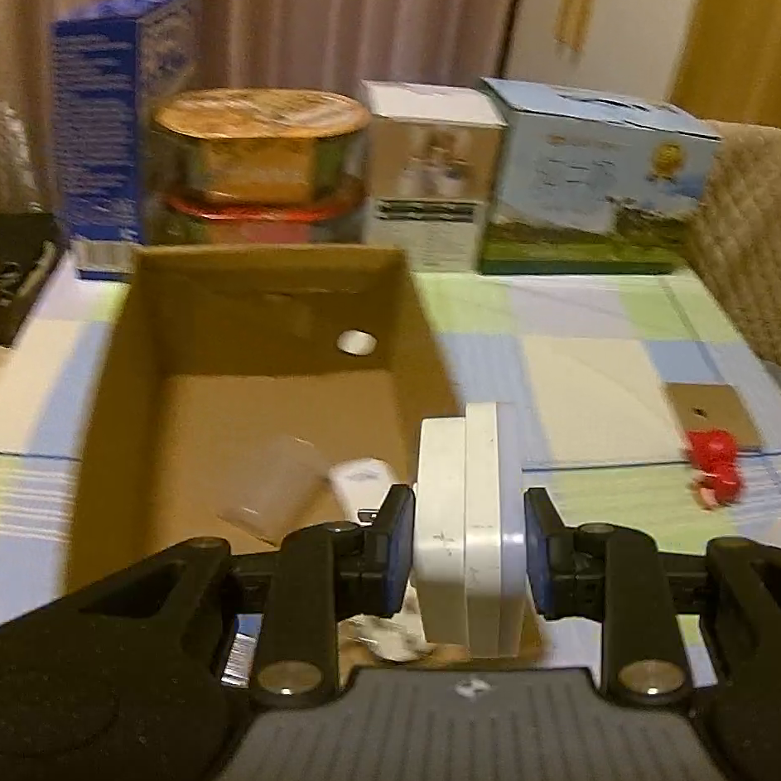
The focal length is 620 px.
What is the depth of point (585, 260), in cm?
73.6
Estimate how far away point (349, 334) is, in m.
0.517
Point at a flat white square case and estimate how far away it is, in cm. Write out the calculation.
Position in the image: (466, 530)
Opposite edges: (415, 532), (523, 528)
Apparent size = sqrt((523 - 415)^2 + (532 - 528)^2) = 108 px
Physical size: about 2.2 cm
Distance = focal length * physical size / apparent size = 620 * 2.2 / 108 = 12.6 cm
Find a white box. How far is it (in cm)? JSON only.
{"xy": [433, 174], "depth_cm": 61.7}
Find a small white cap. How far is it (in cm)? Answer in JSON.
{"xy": [356, 341], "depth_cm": 52.4}
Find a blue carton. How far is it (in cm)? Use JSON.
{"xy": [114, 132], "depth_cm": 47.8}
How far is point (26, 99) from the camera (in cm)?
123.1
